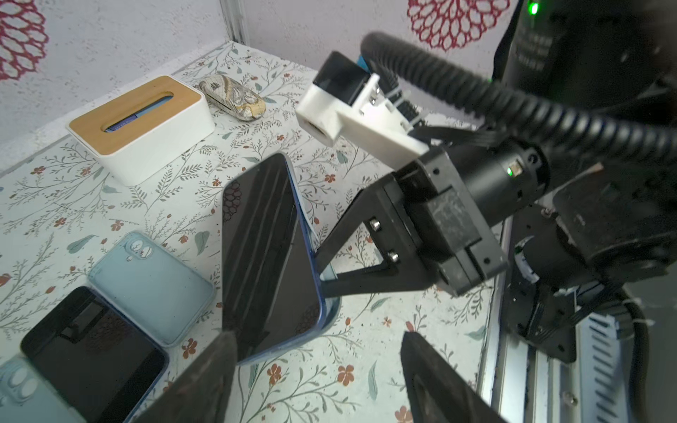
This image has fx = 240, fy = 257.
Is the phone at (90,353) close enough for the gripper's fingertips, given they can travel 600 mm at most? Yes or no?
yes

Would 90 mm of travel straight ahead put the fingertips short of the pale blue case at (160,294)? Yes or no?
yes

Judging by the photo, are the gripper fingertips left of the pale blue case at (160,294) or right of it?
right

